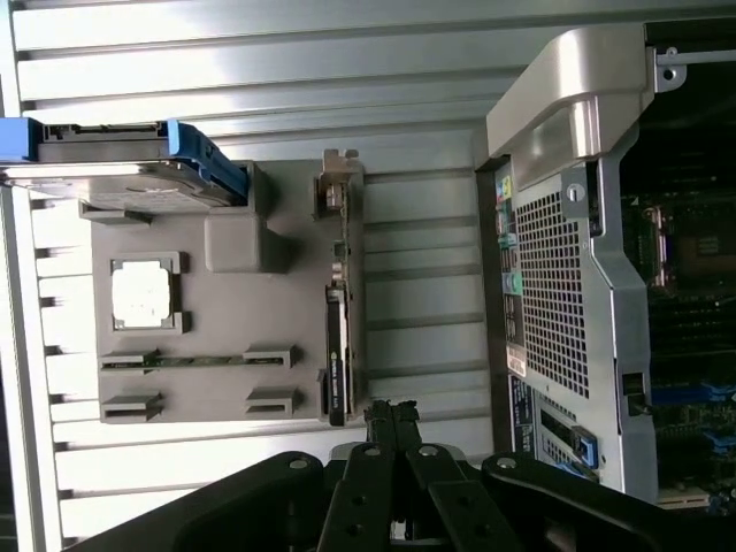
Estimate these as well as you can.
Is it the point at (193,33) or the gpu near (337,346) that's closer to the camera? The gpu near (337,346).
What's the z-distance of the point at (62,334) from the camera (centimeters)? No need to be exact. 37 centimeters.
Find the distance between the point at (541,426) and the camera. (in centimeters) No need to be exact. 35 centimeters.
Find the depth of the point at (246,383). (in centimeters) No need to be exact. 36 centimeters.
